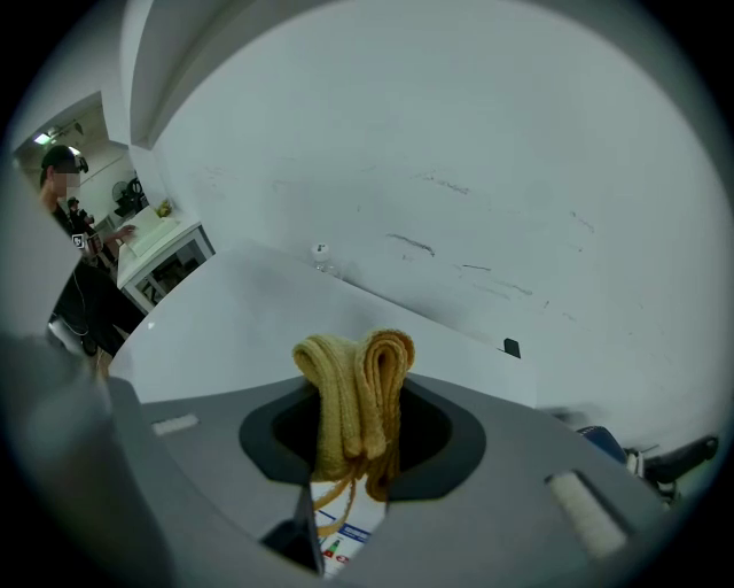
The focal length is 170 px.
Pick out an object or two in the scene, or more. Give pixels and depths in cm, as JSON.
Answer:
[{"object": "cloth", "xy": [350, 385], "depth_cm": 6.8}]

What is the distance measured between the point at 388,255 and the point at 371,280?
0.264 ft

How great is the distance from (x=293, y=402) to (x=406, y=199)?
0.812 feet

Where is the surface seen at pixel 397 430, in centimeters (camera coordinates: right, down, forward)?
(1.5, 6.9, 7.0)

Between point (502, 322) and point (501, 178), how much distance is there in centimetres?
23.4

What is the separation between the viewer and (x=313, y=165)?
24.7 cm

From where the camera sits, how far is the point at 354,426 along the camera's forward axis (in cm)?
6.2

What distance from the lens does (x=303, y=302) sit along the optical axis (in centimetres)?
16.8

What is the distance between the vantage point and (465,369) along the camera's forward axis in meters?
0.13

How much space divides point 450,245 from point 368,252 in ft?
0.47

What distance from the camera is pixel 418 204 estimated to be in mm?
218

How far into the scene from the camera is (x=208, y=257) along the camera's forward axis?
91.1 cm

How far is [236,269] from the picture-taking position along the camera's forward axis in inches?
7.70

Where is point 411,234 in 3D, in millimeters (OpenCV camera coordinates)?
(67, -81, 252)

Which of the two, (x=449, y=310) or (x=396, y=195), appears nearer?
(x=396, y=195)

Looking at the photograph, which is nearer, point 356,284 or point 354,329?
point 354,329

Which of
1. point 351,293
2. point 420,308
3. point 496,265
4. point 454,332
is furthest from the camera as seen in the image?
point 420,308

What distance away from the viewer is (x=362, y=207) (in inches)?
10.23
